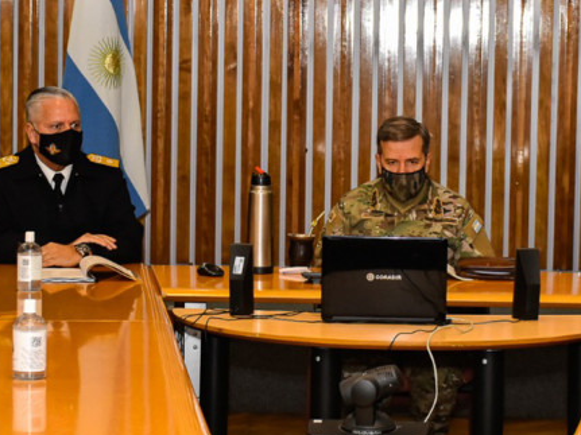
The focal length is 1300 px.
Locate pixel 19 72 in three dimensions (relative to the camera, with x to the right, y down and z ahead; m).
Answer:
(-1.62, -0.87, 8.01)

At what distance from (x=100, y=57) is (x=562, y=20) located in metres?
2.75

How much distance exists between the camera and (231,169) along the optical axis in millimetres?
8023

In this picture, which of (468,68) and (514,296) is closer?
(514,296)

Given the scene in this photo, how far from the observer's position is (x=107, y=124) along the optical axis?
24.0 feet

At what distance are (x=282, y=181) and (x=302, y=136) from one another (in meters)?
0.30

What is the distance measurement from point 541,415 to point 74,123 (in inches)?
86.1

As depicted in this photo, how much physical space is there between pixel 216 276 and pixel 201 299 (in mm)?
423

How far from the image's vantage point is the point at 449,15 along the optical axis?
25.9ft

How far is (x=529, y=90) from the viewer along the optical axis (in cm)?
787

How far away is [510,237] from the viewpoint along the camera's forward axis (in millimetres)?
7954

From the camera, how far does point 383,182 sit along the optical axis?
5414 mm

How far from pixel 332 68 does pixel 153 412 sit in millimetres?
5641

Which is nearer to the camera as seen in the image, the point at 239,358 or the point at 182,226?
the point at 239,358

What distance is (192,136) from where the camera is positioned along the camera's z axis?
8.05 meters

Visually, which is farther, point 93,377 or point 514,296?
point 514,296

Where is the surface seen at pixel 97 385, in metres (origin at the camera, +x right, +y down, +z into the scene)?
(-0.40, 0.35, 2.76)

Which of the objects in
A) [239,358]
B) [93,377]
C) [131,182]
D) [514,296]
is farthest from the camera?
[131,182]

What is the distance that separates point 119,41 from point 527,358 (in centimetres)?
353

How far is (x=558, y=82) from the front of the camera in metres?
7.85

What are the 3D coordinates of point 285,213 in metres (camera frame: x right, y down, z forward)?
(-0.03, -0.02, 8.05)

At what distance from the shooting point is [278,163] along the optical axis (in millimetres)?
8031

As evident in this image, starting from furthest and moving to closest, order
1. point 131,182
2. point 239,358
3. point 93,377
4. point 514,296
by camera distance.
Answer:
point 131,182 → point 239,358 → point 514,296 → point 93,377
